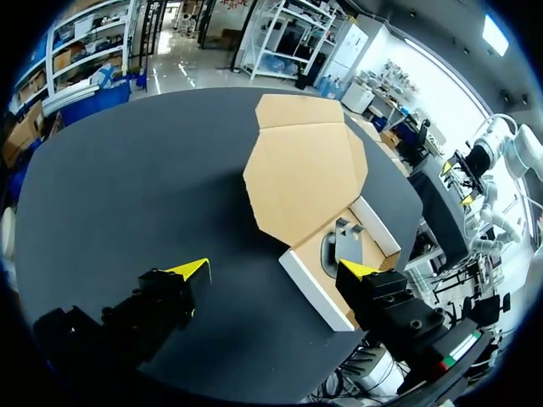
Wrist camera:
1. If I'm looking through this camera, how far away is the spot at <242, 116>, in centimetres? Roughly is fine.
39 cm
2. Find the real distance, not the image one, between the spot at <220, 215> and the spot at <260, 265>. Give it in centimetres. Roughly is fine.
9 cm
3. Given 10 cm, is the spot at <220, 215> nearer the camera than that? Write 1 for yes and 0 for no.
0
